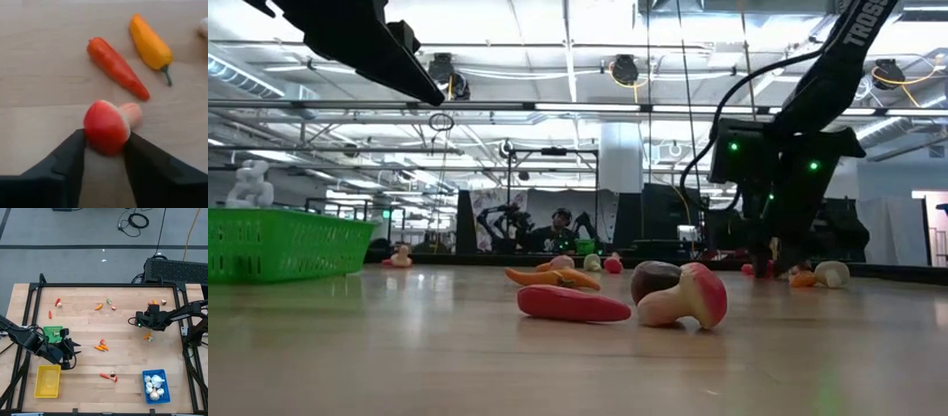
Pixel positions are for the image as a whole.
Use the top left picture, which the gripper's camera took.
What depth would a depth sensor at the camera report for the red-capped toy mushroom @ (105,122), in cm?
~9 cm
